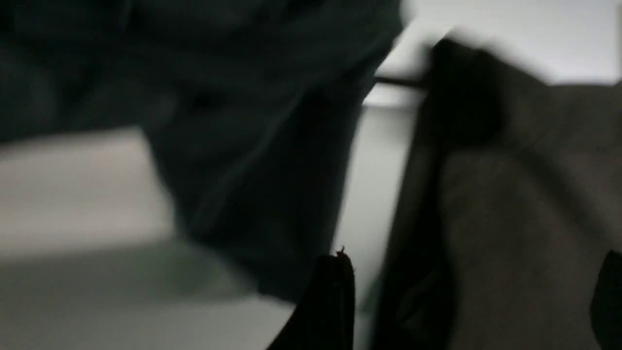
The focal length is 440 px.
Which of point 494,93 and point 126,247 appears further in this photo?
point 494,93

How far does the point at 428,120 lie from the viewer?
0.723 feet

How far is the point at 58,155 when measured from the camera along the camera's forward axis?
0.150m

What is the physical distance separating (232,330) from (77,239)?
7.0 cm

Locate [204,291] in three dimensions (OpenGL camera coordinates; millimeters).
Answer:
(-43, -44, -175)

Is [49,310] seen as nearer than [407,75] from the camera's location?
Yes

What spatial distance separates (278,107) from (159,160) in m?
0.048

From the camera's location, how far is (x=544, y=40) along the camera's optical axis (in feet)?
0.860

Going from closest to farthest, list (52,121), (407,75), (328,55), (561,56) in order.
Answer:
1. (52,121)
2. (328,55)
3. (407,75)
4. (561,56)

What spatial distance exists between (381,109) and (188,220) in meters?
0.105

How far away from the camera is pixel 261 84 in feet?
0.527

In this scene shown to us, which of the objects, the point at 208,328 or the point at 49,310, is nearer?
the point at 49,310

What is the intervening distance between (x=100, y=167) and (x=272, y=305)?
0.089 meters

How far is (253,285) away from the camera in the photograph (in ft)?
0.603

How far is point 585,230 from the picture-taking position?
26.3cm

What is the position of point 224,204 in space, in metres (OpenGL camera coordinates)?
(-0.033, -0.009, -0.167)

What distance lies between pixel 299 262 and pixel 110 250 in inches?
2.68

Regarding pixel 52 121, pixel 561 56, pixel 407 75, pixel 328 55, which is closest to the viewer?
pixel 52 121

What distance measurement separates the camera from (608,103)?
28.0 centimetres

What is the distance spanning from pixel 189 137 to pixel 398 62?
109 millimetres

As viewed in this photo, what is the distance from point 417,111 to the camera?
0.218 m

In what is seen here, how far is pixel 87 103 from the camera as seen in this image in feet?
0.464

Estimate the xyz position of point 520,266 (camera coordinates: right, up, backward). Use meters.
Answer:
(0.114, -0.047, -0.243)
